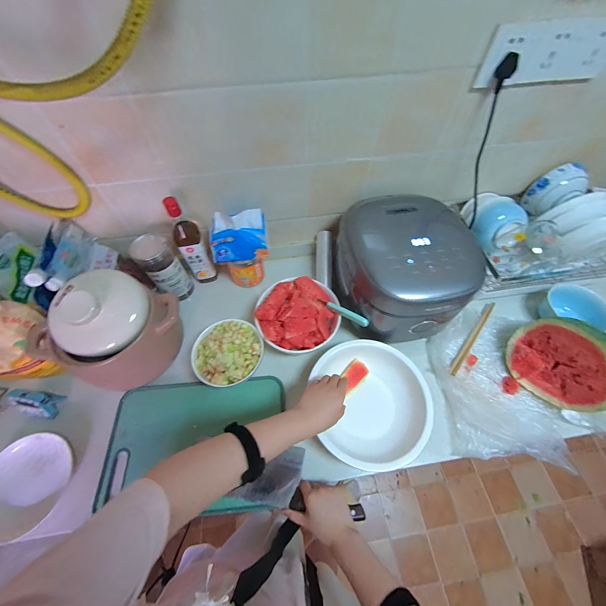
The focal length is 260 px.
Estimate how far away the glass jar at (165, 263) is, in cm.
67.0
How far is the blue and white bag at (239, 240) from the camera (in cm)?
61.7
